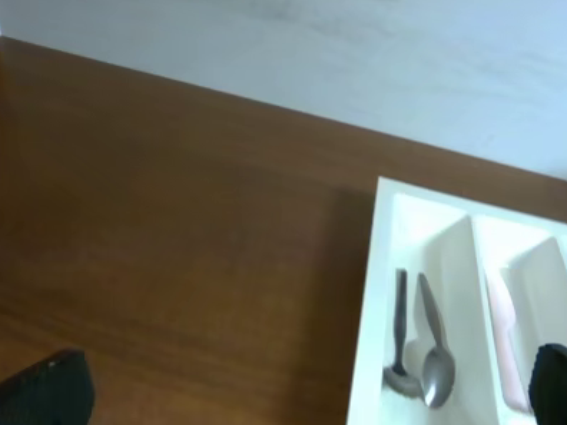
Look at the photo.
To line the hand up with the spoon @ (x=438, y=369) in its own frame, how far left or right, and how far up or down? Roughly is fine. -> 9 centimetres right / 18 centimetres down.
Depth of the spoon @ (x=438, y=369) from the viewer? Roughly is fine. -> 34 centimetres.
